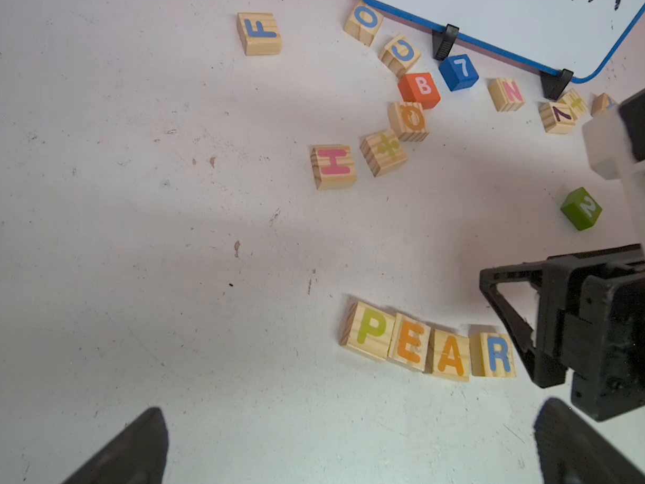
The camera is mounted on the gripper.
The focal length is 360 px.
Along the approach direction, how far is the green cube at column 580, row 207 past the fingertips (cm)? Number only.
25.7
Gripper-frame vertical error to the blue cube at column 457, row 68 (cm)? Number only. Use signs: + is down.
-6.0
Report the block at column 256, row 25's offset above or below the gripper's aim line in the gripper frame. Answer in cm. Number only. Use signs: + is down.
-9.5
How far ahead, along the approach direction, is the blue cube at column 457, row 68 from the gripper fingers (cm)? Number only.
32.2
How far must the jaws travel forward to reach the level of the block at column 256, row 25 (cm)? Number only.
26.6
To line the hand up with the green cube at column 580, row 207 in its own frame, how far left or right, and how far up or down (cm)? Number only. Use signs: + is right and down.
24.1, 5.3
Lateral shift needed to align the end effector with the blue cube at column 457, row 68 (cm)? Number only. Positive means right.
12.2
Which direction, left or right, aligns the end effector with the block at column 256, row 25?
left
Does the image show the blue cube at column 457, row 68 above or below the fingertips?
above
